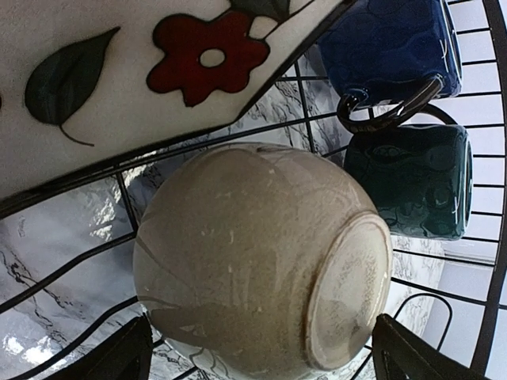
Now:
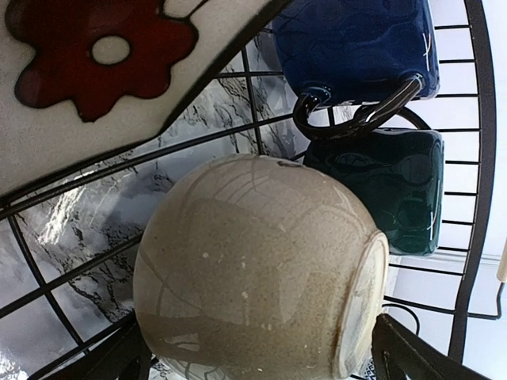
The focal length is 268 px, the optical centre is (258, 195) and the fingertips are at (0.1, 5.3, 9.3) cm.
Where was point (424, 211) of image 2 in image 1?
[448, 196]
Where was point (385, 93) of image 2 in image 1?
[412, 91]
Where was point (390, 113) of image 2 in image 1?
[417, 108]
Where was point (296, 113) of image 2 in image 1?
[339, 111]
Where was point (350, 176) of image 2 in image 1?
[384, 165]
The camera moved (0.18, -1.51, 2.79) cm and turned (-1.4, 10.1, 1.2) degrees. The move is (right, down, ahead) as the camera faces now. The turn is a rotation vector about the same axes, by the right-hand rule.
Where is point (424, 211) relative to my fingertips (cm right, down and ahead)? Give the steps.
Match in image 1: (448, 196)
Lens distortion: too large to triangulate
Depth by eye: about 12.1 cm
Right of the camera: about 8.6 cm
Down from the camera: about 0.9 cm
Offset = (right, down, depth) - fingertips = (8.6, 0.9, 12.1) - (0.1, 5.3, 9.3) = (8.5, -4.4, 2.8) cm
Between the fingers? no
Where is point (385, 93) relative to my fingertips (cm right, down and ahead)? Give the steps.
Match in image 1: (412, 91)
Lens distortion: too large to triangulate
Depth by eye: about 12.0 cm
Right of the camera: about 6.5 cm
Down from the camera: about -5.3 cm
Offset = (right, down, depth) - fingertips = (6.5, -5.3, 12.0) - (0.1, 5.3, 9.3) = (6.4, -10.6, 2.7) cm
Between the fingers? no
